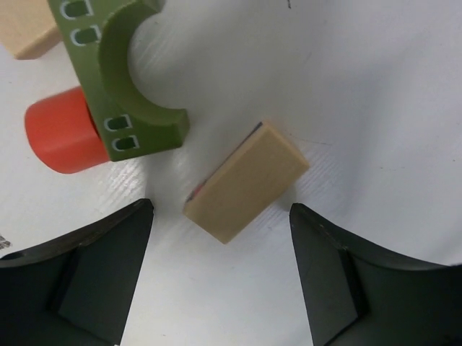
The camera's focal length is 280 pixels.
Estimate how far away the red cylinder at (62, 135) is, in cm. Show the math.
Actual span ≈ 3.5 cm
Opposite edges: (47, 97), (77, 171)
Span in the image = √((77 - 47)² + (171 - 97)²) = 80 px
Distance = focal length · actual span / span in the image = 280 · 3.5 / 80 = 12.2 cm
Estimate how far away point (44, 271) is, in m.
0.07
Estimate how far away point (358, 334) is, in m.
0.07
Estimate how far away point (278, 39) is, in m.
0.12
